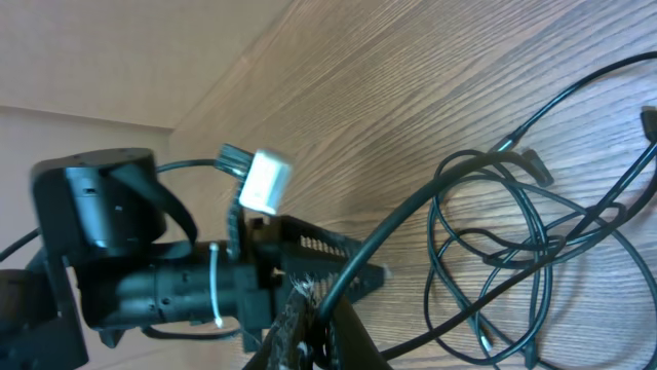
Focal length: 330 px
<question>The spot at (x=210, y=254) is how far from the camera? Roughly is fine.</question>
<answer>The depth is 232 mm.</answer>
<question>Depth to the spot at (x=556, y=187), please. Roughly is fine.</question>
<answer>Its depth is about 279 mm.</answer>
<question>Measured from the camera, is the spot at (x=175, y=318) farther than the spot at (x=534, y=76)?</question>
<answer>no</answer>
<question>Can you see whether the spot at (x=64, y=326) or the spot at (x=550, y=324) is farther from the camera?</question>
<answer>The spot at (x=550, y=324), by depth.</answer>
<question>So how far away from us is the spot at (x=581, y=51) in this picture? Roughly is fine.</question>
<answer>The camera is 268 mm from the spot at (x=581, y=51).</answer>
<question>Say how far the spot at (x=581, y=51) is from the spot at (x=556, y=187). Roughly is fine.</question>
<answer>Best guess: 111 mm.</answer>
